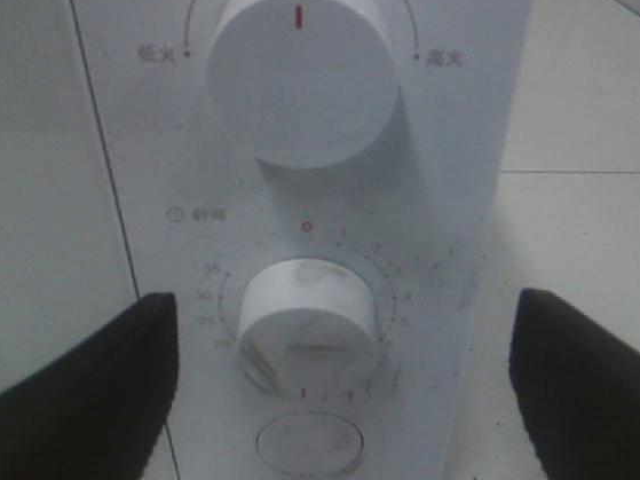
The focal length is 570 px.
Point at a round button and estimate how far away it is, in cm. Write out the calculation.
Location: (313, 447)
Endpoints: (255, 445), (362, 445)
Size in the image = 362 - 255 = 107 px
True size ≈ 3.6 cm
Distance = focal length × true size / size in the image = 570 × 3.6 / 107 = 19.2 cm
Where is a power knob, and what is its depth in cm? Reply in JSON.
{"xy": [301, 68], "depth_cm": 10.7}
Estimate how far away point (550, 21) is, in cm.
79.1
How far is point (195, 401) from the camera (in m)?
0.182
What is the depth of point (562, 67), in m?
0.642
